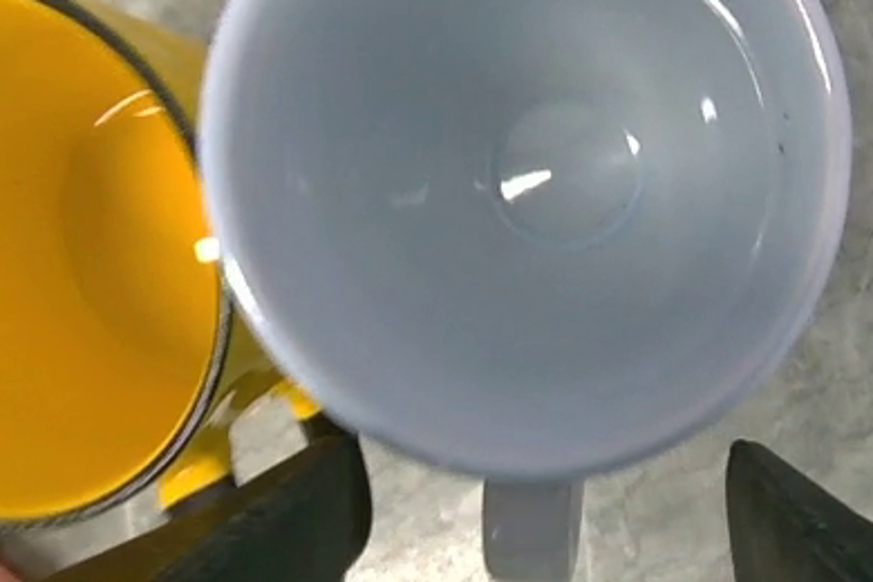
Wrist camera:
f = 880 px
With pixel x growing to the right, is the x of the yellow mug at column 45, row 357 minus the x of the light blue ceramic mug at column 453, row 66 negative or positive? negative
A point further along the ray from the yellow mug at column 45, row 357 past the light blue ceramic mug at column 453, row 66 lies on which side of the light blue ceramic mug at column 453, row 66, left or right? right
For a loop over y counting down from height-1 in top-left-origin pixel coordinates, which is reached first, the light blue ceramic mug at column 453, row 66 or the yellow mug at column 45, row 357? the yellow mug
